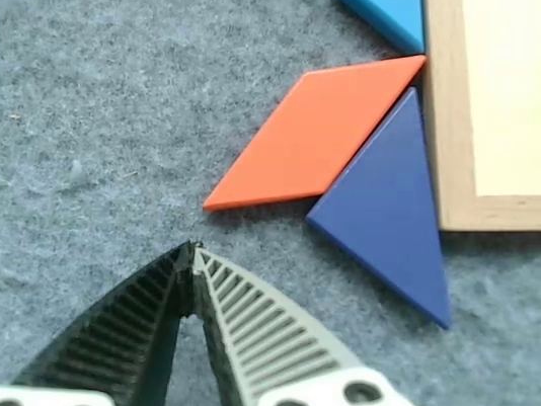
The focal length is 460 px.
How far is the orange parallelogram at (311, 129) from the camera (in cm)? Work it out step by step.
Real size: about 2.5 cm
Edge pixels: (278, 104), (349, 159)
Size in the image = sqrt((349 - 278)^2 + (159 - 104)^2) = 90 px
Depth = focal length * real size / size in the image = 460 * 2.5 / 90 = 12.8 cm
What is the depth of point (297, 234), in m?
0.133
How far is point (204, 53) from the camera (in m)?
0.142
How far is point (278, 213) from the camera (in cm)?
13.5
